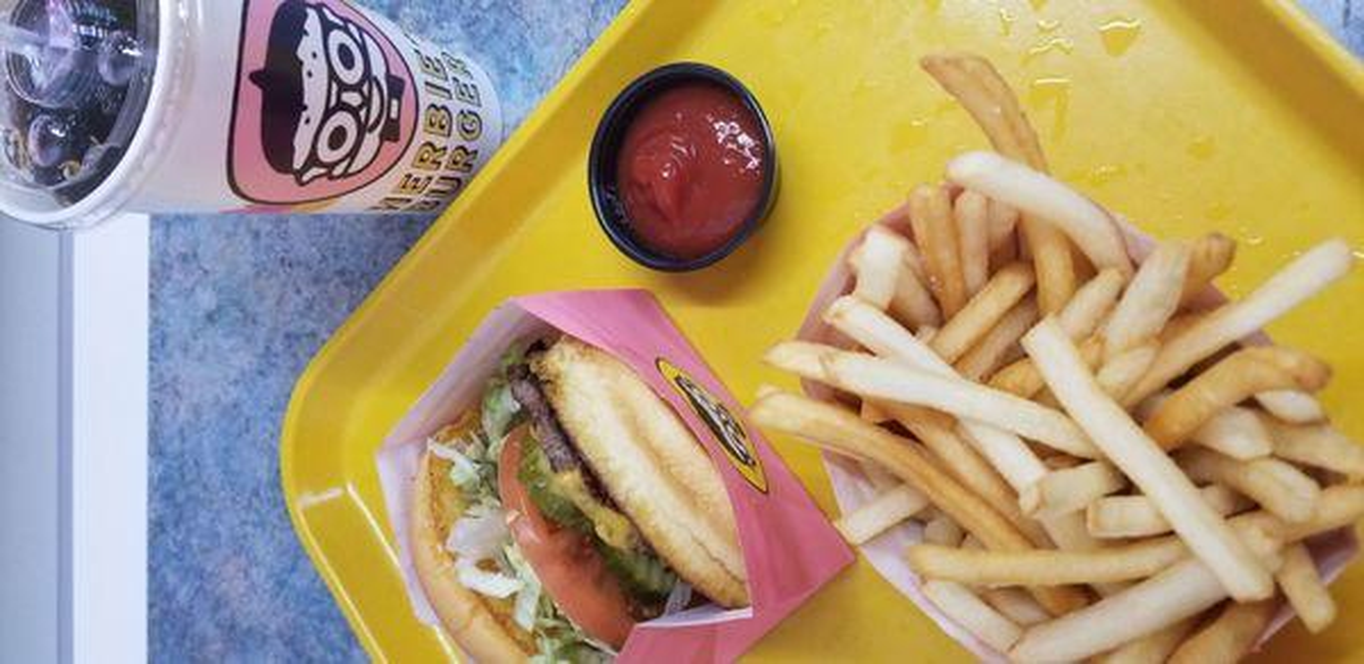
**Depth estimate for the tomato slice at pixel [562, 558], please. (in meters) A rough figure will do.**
~0.55 meters

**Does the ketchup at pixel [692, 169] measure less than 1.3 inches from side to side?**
No

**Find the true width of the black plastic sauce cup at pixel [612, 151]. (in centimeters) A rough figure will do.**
~6 centimeters

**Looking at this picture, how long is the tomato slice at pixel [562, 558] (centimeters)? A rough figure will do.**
~7 centimeters

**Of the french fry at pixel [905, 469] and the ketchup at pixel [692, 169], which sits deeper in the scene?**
The ketchup

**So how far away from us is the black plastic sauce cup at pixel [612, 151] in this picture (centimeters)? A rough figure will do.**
~56 centimeters

